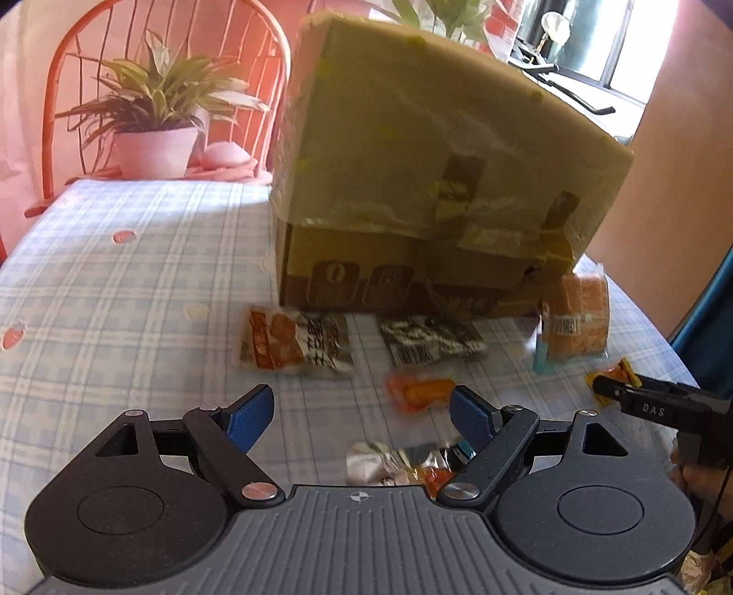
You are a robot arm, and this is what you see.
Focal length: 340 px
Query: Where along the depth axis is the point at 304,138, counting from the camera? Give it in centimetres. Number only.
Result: 17.7
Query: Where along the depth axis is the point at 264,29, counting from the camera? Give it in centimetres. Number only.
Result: 37.5
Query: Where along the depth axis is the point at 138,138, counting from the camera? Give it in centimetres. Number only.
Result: 39.4
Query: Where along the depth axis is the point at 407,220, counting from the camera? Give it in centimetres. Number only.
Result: 22.7
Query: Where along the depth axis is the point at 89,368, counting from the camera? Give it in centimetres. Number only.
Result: 18.0
